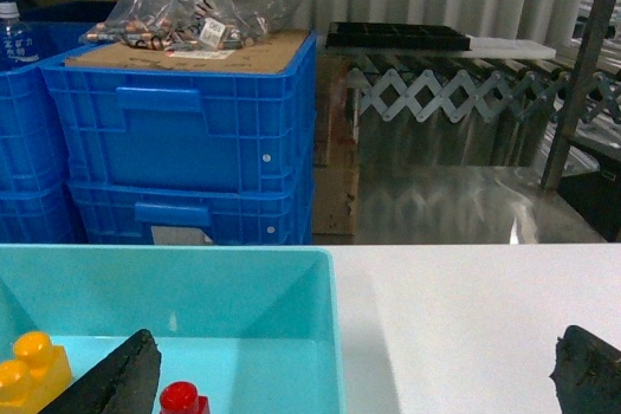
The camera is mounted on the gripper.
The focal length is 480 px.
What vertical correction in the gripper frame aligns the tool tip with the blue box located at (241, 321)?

232 mm down

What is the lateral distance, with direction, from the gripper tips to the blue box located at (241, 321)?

74 mm left

